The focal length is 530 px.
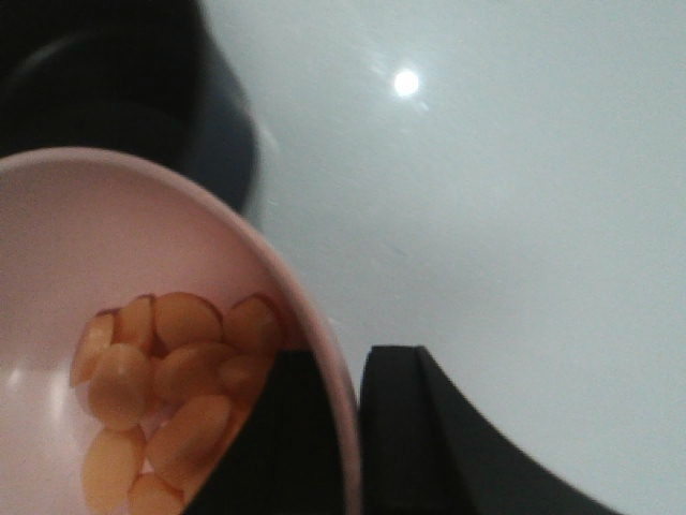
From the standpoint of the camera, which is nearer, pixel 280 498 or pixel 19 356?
pixel 280 498

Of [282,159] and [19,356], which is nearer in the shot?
[19,356]

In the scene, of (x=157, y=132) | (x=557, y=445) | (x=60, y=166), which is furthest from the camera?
(x=157, y=132)

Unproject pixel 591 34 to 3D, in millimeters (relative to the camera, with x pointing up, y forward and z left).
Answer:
(111, 281, -132)

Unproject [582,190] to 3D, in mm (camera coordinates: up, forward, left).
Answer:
(27, 258, -118)

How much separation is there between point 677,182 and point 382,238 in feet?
0.472

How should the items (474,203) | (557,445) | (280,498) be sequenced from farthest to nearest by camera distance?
(474,203) → (557,445) → (280,498)

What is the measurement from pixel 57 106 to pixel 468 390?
0.267 meters

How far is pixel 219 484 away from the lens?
0.079 meters

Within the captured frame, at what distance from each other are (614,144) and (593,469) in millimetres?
153

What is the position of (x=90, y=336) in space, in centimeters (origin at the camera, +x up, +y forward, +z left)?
(-2.6, 15.3, 7.2)

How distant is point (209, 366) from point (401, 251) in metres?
0.131

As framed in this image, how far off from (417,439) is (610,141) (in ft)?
0.753

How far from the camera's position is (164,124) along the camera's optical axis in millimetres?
292

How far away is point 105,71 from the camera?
0.302m

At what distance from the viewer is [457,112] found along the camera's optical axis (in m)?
0.277

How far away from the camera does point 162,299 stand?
152mm

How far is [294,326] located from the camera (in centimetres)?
13.8

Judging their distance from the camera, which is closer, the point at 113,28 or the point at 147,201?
the point at 147,201

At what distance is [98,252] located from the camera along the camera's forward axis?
14.3cm

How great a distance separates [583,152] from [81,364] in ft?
0.781

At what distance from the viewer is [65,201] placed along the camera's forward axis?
0.423 feet

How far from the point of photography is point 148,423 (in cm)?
15.7
